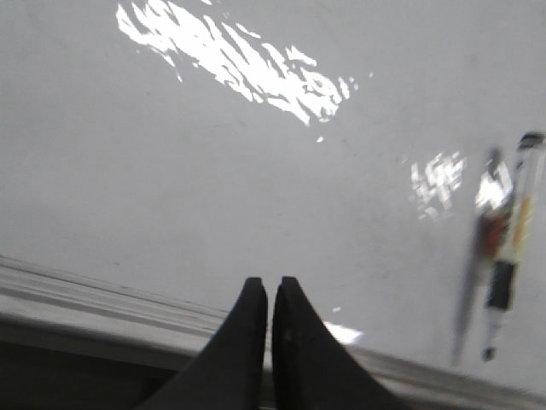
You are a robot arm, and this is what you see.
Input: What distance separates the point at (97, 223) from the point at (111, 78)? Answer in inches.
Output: About 2.1 in, straight-line.
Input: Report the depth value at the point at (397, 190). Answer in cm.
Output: Looks like 22.7 cm.
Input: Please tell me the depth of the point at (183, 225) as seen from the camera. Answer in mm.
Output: I'd say 166 mm.
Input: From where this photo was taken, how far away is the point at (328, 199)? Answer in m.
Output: Approximately 0.203 m.
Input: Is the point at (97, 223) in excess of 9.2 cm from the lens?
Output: Yes
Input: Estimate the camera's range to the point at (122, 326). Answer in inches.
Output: It's 6.0 in away.
